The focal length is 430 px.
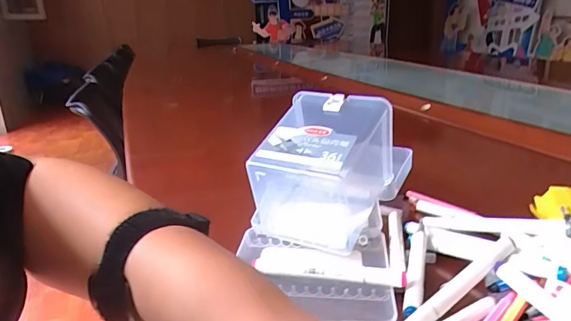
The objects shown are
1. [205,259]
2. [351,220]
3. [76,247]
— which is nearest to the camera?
[205,259]

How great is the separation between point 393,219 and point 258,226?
16.2cm

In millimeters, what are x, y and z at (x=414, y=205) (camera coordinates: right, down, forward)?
(169, 59, 558)

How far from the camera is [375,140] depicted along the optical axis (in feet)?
1.647

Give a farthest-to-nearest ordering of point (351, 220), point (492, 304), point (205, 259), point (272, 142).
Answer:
point (351, 220), point (272, 142), point (492, 304), point (205, 259)

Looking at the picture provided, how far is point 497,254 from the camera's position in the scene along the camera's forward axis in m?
0.384

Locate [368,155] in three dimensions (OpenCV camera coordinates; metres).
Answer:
(0.103, -0.006, 0.525)

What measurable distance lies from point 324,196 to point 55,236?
0.356 metres

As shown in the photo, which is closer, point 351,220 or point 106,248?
point 106,248

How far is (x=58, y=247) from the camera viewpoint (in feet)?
0.851

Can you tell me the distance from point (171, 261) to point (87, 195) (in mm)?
80

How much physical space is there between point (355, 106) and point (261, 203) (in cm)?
16.5

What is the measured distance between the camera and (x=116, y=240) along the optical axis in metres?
0.226

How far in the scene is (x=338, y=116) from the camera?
0.479 meters

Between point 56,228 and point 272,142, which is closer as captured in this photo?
point 56,228

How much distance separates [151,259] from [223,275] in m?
0.039

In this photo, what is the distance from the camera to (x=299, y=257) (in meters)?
0.474

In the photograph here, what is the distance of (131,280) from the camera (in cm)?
22.3

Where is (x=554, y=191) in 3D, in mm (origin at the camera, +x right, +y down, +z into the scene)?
(345, 39, 546)

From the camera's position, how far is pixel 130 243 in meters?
0.222

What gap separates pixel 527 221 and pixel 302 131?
0.248 meters

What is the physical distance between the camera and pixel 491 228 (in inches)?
17.81

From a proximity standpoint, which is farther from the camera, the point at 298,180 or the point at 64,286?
the point at 298,180
